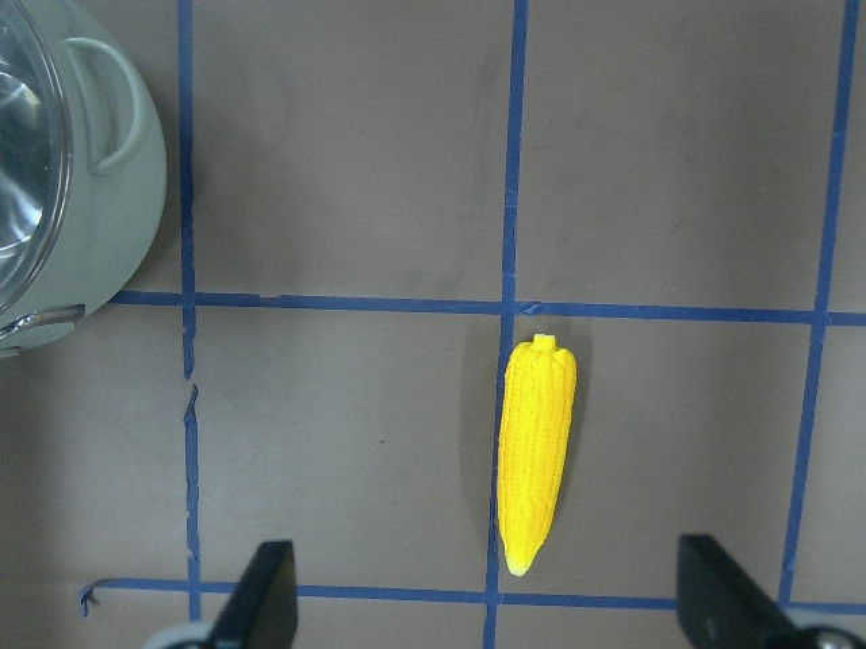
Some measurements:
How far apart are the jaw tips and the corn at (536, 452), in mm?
Roughly 291 mm.
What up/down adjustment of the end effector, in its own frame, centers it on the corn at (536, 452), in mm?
60 mm down.
